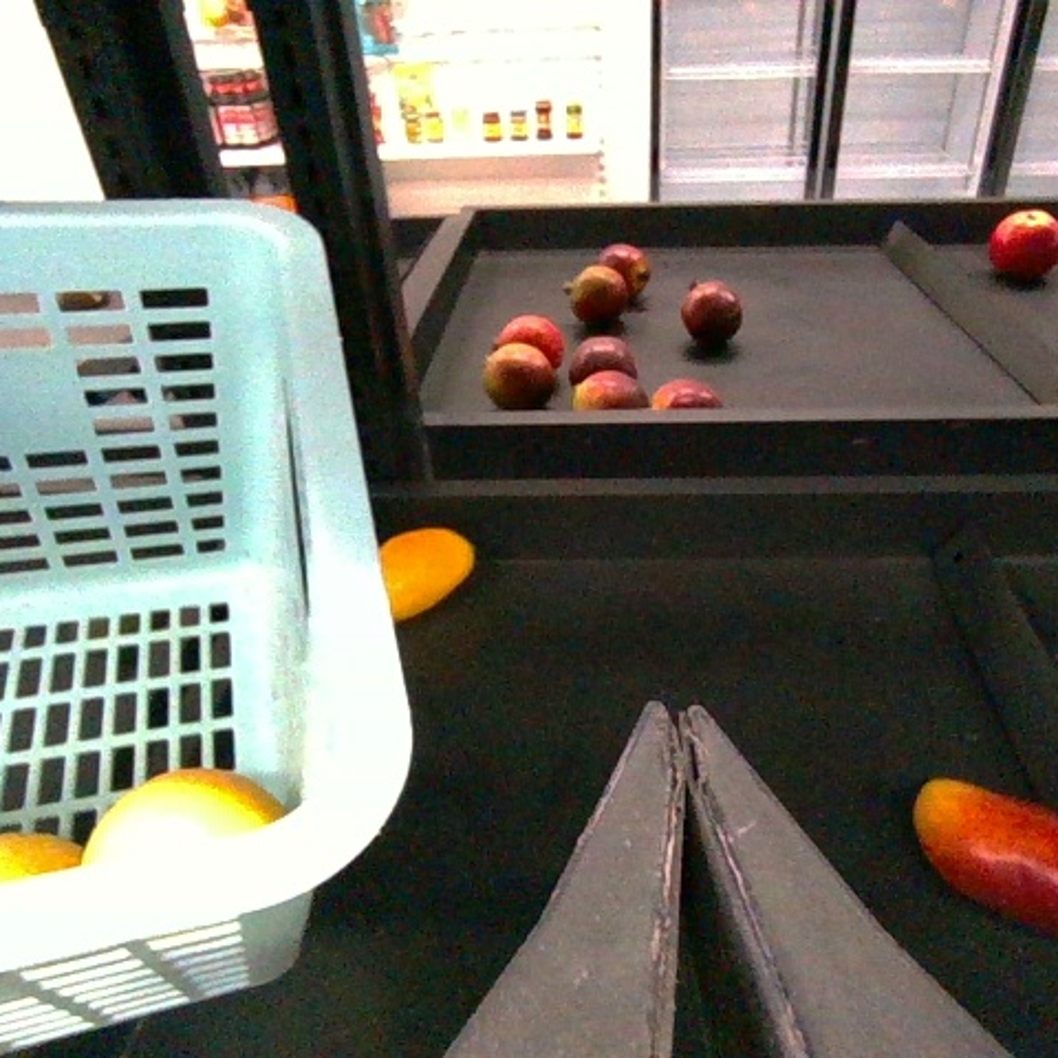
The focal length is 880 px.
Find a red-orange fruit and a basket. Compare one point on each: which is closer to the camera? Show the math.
Red-orange fruit: pixel (1021, 862), depth ≈ 48.3 cm
Basket: pixel (120, 554), depth ≈ 42.2 cm
Compare the depths: 42.2 < 48.3
Answer: basket
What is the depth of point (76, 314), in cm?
34.2
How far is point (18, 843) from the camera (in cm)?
31.2
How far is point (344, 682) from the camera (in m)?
0.209
